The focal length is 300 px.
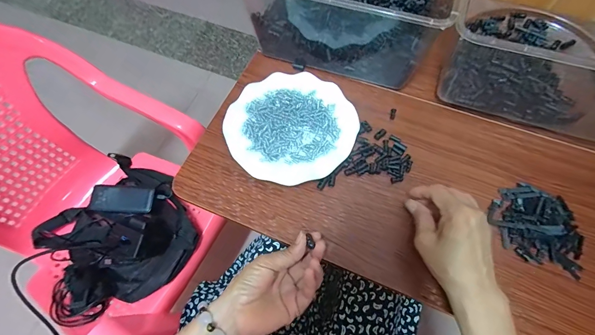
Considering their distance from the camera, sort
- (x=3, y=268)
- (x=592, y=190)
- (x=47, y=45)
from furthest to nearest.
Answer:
(x=3, y=268)
(x=47, y=45)
(x=592, y=190)

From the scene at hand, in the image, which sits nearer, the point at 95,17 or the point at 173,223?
the point at 173,223

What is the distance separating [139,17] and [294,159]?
4.069 feet

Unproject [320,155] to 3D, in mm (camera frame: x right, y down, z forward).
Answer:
(33, -17, 428)

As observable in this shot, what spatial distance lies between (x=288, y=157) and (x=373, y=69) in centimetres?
19.1

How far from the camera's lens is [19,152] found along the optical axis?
0.554m

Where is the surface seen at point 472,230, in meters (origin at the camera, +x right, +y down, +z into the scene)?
(0.175, 0.064, 0.305)

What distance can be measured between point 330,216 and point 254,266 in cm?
13.3

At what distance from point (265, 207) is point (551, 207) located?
0.369 metres

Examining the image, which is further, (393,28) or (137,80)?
(137,80)

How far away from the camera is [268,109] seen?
45.9 cm

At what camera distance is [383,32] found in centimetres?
50.7

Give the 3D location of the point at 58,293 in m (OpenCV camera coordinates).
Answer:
(-0.430, 0.226, 0.548)

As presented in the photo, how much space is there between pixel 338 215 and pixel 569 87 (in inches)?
16.08

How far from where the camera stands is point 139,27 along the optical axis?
122.3 centimetres

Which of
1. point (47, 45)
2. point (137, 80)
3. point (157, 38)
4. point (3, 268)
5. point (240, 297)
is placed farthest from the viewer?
point (157, 38)

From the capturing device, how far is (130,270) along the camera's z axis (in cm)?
59.2

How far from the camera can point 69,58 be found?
0.504 meters

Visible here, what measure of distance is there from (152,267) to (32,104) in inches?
14.07

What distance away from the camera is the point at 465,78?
1.525 ft

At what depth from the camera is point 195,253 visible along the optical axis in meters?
0.610

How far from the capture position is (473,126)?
1.488 feet

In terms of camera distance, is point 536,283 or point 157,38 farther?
point 157,38
